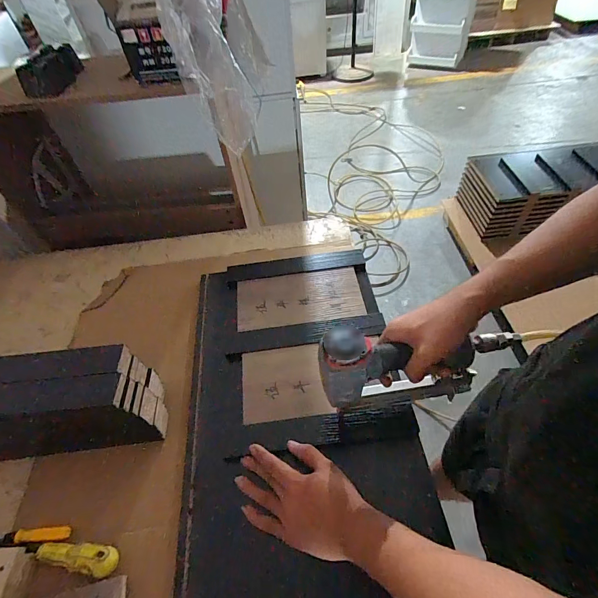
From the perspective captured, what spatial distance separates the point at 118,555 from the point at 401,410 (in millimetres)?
446

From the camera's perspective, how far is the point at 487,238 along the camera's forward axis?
5.701 feet

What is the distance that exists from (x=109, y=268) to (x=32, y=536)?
547 mm

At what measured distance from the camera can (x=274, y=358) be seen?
2.083 ft

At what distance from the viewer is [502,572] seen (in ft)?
0.97

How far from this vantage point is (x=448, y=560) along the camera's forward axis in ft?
1.05

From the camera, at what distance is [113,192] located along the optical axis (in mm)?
1018

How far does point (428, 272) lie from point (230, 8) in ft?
4.72

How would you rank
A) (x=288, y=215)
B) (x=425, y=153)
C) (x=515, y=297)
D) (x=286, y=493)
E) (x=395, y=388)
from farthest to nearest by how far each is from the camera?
(x=425, y=153) → (x=288, y=215) → (x=395, y=388) → (x=286, y=493) → (x=515, y=297)

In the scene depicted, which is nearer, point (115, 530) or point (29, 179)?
point (115, 530)

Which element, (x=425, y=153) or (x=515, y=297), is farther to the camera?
(x=425, y=153)

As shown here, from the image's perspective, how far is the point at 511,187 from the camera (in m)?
1.70

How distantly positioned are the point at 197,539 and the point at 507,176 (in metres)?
1.92

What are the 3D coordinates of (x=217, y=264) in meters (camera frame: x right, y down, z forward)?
(-0.189, -0.080, 0.827)

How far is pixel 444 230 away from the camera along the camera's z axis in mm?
2052

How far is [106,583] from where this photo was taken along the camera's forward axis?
459 millimetres

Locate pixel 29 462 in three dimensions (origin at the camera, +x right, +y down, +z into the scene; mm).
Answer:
(-449, 273, 592)

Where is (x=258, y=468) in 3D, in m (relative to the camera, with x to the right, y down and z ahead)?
(-0.059, 0.249, 0.520)

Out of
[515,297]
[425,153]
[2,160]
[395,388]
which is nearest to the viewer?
[515,297]

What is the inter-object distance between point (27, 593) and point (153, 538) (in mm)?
150

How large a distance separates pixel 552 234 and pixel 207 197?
909mm

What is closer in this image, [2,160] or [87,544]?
[87,544]

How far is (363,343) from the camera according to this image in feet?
1.45
